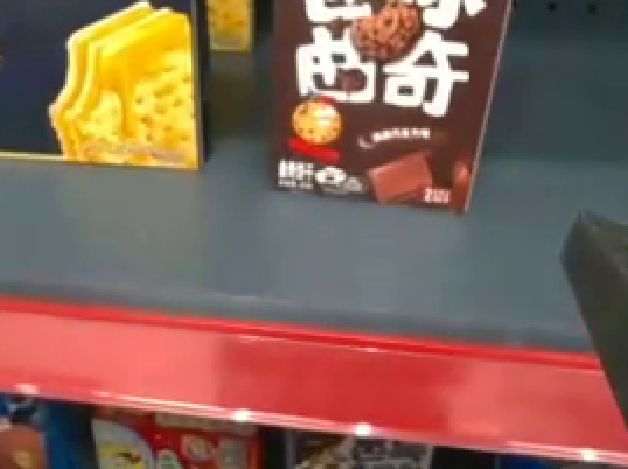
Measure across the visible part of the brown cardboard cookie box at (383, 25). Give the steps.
Actual span ≈ 8.5 cm
Edges: (277, 22), (506, 30)
Span in pixels = √((506 - 277)² + (30 - 22)²) = 229 px
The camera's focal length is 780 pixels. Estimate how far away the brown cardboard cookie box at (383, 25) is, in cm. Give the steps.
Distance from the camera = focal length × actual span / span in pixels = 780 × 8.5 / 229 = 29.0 cm
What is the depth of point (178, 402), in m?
0.30
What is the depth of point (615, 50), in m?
0.47
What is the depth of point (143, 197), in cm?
35.0
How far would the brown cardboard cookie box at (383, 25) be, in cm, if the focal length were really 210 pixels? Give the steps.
Distance from the camera = focal length × actual span / span in pixels = 210 × 8.5 / 229 = 7.8 cm
